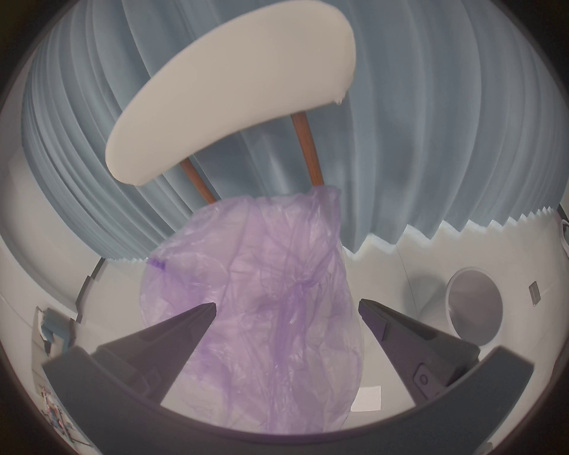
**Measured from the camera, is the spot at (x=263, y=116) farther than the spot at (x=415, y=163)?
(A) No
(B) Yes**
A

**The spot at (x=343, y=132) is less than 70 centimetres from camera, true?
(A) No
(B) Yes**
B

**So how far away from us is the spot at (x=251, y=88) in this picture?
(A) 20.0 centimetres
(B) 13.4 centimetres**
B

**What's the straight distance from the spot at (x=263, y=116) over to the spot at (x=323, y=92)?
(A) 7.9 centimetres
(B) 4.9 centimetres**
A

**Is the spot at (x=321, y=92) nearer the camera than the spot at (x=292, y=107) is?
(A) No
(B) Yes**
B

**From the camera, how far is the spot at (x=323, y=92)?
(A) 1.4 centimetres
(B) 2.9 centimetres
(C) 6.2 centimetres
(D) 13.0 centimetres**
D

